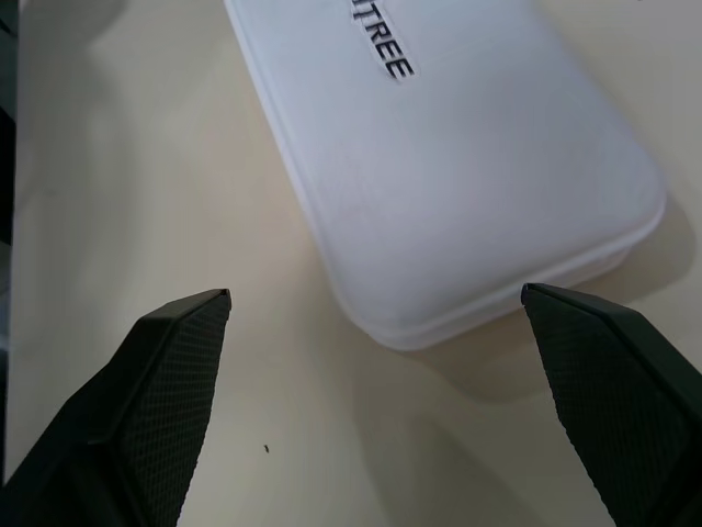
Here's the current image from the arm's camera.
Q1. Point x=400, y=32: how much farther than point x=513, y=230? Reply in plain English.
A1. The offset in depth of point x=400, y=32 relative to point x=513, y=230 is 31 mm.

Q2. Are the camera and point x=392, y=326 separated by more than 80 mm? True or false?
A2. true

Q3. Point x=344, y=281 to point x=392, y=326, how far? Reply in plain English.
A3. The distance separating point x=344, y=281 and point x=392, y=326 is roughly 17 mm.

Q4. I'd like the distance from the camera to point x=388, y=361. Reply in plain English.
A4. The distance from the camera to point x=388, y=361 is 121 mm.

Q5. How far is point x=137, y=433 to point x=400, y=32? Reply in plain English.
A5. The segment joining point x=137, y=433 and point x=400, y=32 has a length of 133 mm.

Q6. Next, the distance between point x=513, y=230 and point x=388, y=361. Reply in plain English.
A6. The real-world distance between point x=513, y=230 and point x=388, y=361 is approximately 49 mm.

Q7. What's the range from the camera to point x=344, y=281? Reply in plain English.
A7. Along the camera's viewing axis, point x=344, y=281 is 116 mm out.

